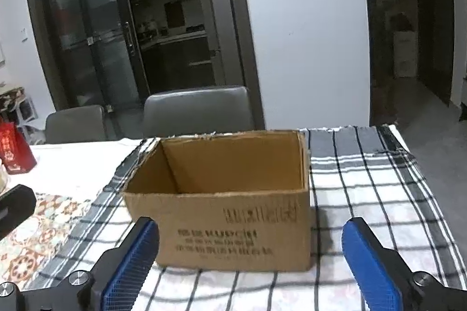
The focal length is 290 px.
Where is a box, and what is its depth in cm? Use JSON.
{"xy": [229, 205], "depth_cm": 31.0}
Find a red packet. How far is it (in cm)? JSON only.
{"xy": [16, 155], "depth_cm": 73.8}
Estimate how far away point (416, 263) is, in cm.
33.0
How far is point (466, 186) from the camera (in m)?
1.350
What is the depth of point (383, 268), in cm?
8.7
